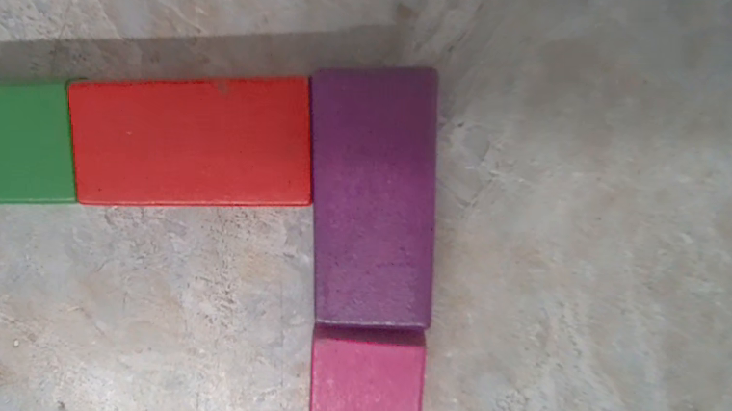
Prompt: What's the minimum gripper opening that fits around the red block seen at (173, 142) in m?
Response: Approximately 0.029 meters

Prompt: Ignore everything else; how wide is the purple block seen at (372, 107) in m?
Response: Approximately 0.029 meters

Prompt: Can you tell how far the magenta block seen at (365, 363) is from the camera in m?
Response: Approximately 0.166 meters

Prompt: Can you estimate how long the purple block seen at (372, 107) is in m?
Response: Approximately 0.060 meters

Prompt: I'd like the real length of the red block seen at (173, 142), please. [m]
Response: Approximately 0.061 meters

